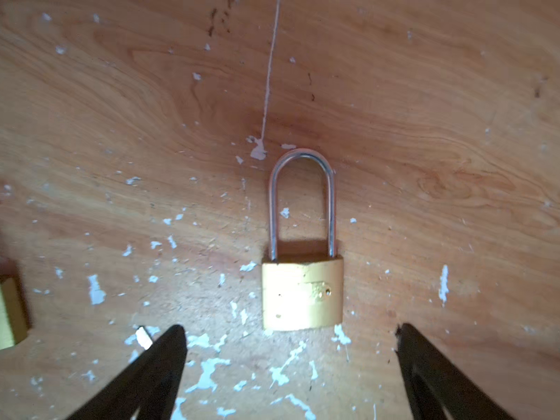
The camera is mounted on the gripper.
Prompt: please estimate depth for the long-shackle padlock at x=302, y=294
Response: 16.0 cm, roughly.

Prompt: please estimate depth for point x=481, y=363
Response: 19.8 cm, roughly.

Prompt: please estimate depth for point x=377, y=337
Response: 18.7 cm, roughly.

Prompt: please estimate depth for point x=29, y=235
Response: 15.8 cm, roughly.

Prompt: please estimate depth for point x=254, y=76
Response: 15.4 cm, roughly.

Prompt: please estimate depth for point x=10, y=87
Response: 14.6 cm, roughly.

